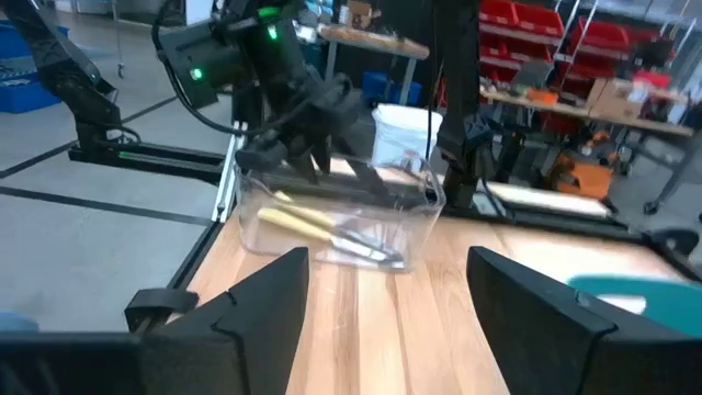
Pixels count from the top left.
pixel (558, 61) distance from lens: 352cm
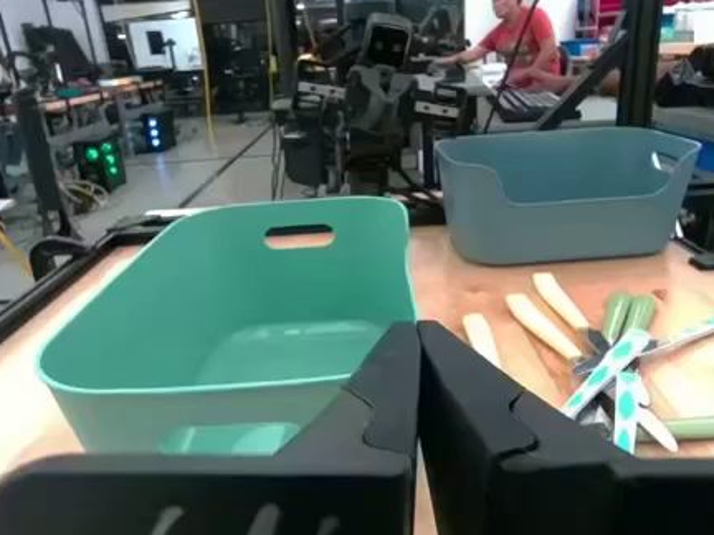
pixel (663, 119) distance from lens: 261cm
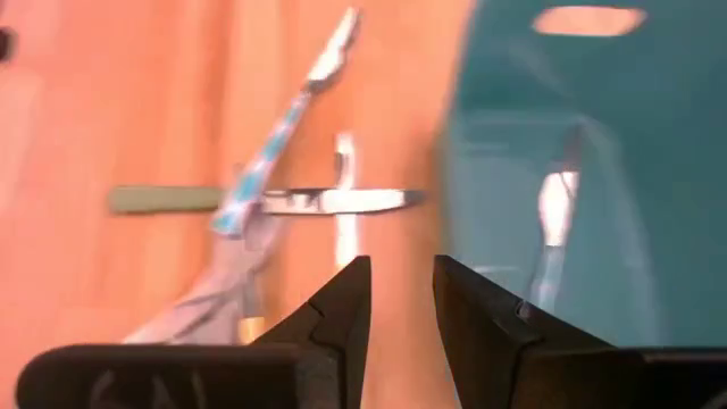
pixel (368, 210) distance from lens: 26cm
